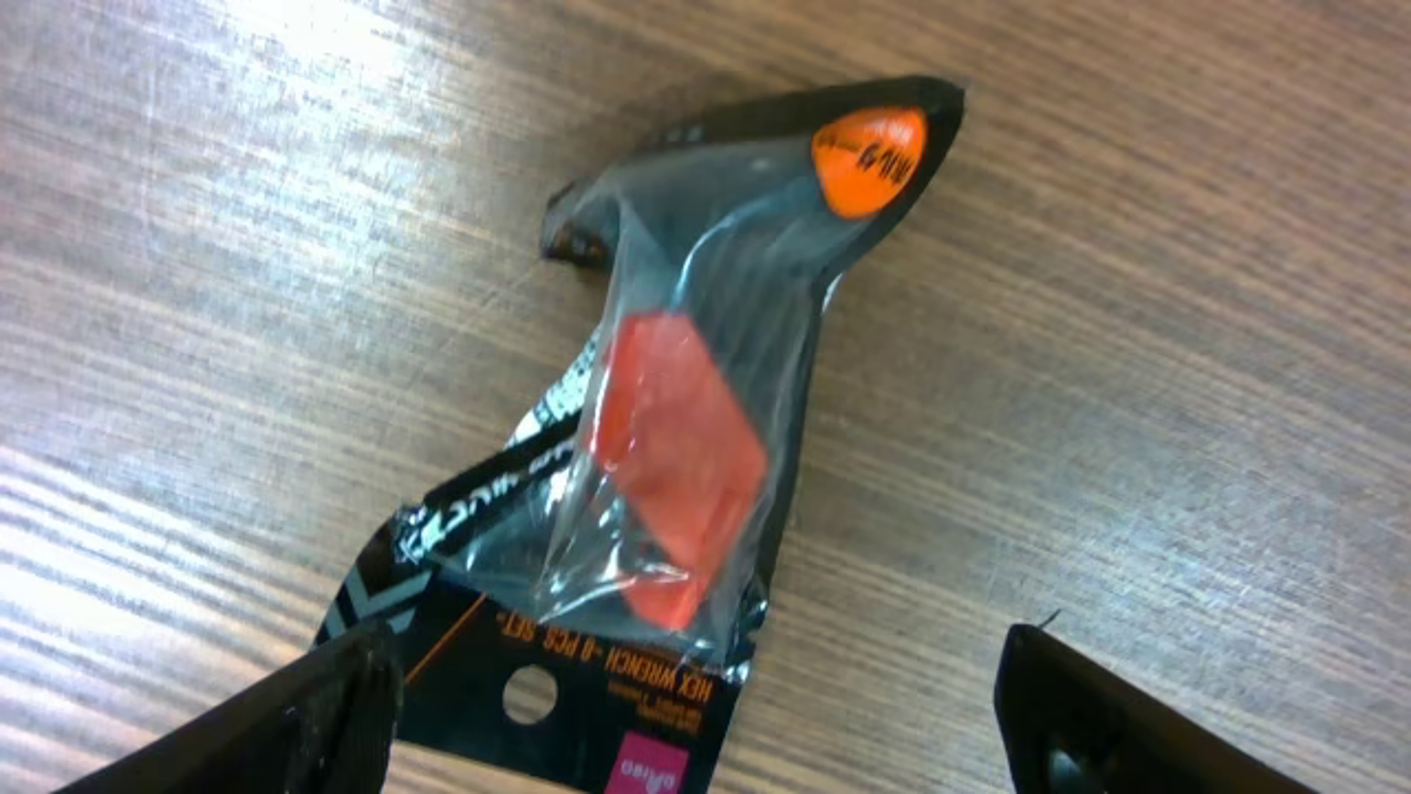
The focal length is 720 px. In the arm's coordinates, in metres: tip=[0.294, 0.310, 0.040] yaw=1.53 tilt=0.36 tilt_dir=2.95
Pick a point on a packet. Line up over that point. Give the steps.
Packet: pixel (576, 565)
Spot straight below the gripper: (690, 591)
Gap right in the picture ≈ -0.019 m
Gap up in the picture ≈ 0.004 m
Picture right, in the arm's axes = (cos(yaw), sin(yaw)) = (cos(1.53), sin(1.53)) = (0.041, 0.999)
Picture up, in the arm's axes = (-sin(yaw), cos(yaw)) = (-0.999, 0.041)
Move = gap right × picture right + gap up × picture up = -0.019 × (0.041, 0.999) + 0.004 × (-0.999, 0.041) = (-0.005, -0.019) m
New position = tip + move = (0.294, 0.310) + (-0.005, -0.019) = (0.289, 0.291) m
Distance to move = √((-0.005)² + (-0.019)²) = 0.01965 m
Lined up before moving (within 0.02 m)? 0.01965 < 0.02, so yes
